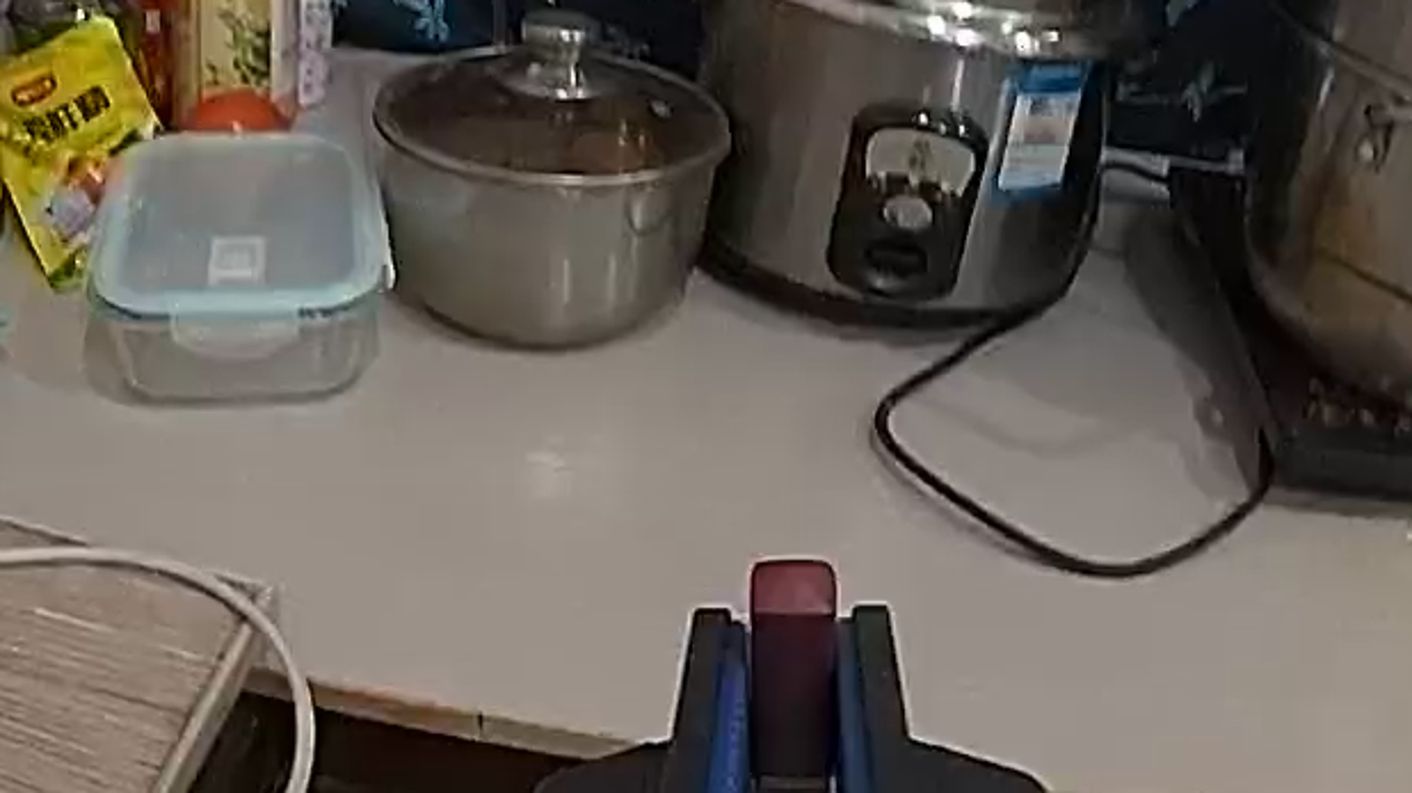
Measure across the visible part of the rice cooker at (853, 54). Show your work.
Real size: about 22.3 cm
Endpoints: (704, 44), (1114, 73)
Apparent size = sqrt((1114 - 704)^2 + (73 - 44)^2) = 411 px
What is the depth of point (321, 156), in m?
0.729
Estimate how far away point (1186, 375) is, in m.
0.797
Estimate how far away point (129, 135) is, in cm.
75.5
